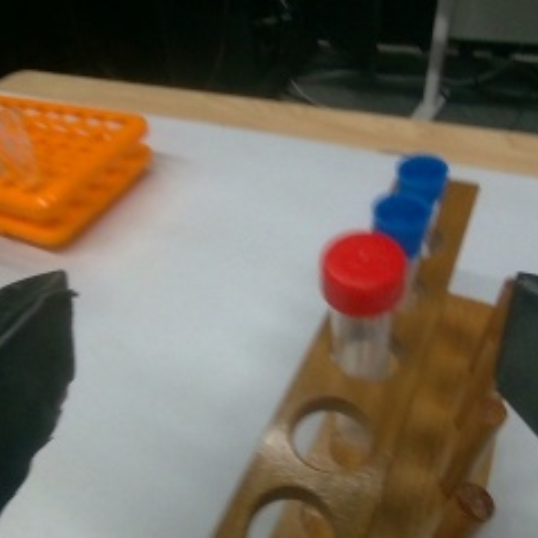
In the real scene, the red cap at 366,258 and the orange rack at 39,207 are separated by 25.2 centimetres, point to point.
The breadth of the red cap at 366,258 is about 1.9 centimetres.
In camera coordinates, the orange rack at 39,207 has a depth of 31.3 centimetres.
